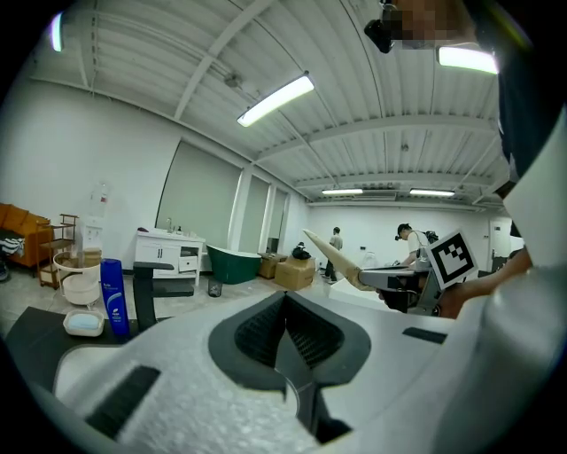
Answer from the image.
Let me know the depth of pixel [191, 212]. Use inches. 93.7in
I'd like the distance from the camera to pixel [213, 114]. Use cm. 182.2cm
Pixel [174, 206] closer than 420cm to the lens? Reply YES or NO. YES
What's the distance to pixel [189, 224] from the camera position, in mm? 2346mm
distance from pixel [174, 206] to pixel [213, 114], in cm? 183.7cm
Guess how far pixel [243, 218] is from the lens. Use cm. 333.0cm
